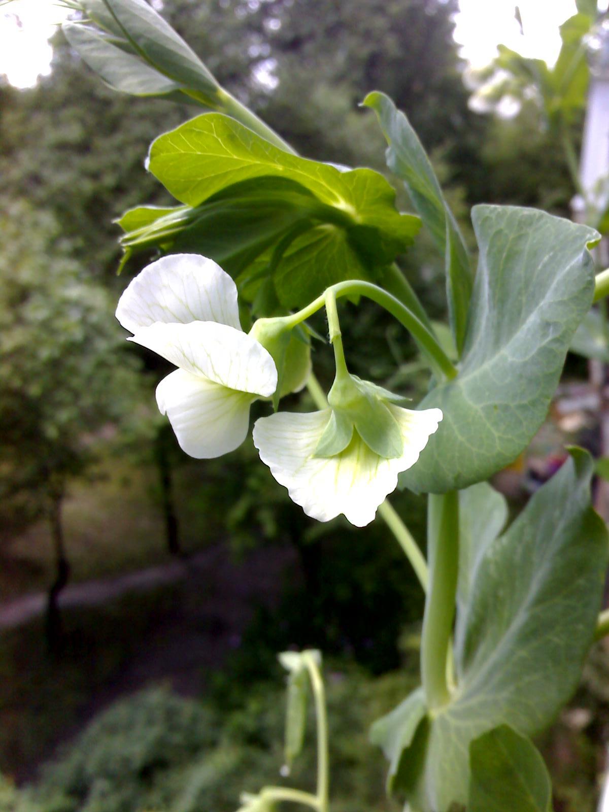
The actual length of the drooping flower at <199, 350> is close to three centimetres.
The breadth of the small green leaflet at <270, 210> is about two centimetres.
In camera coordinates, the small green leaflet at <270, 210> has a depth of fourteen centimetres.
From where the picture was taken, the white petal at <339, 471> is about eleven centimetres away.
